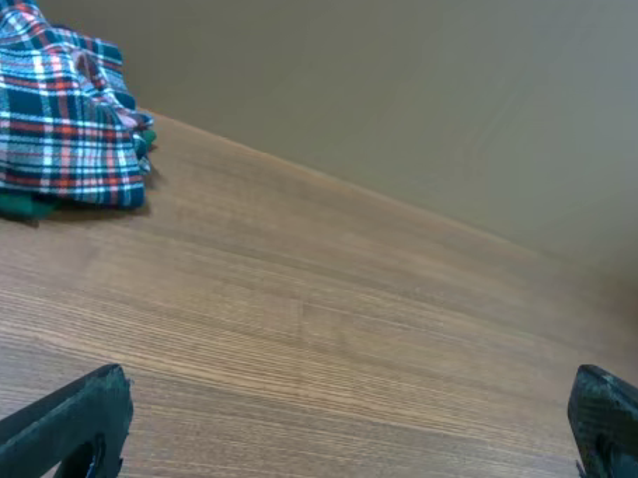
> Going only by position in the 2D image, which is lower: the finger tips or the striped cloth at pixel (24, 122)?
the finger tips
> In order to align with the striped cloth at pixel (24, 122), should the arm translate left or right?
left
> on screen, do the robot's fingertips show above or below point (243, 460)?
above
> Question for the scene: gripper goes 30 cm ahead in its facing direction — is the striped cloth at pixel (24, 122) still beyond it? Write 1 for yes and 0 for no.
0
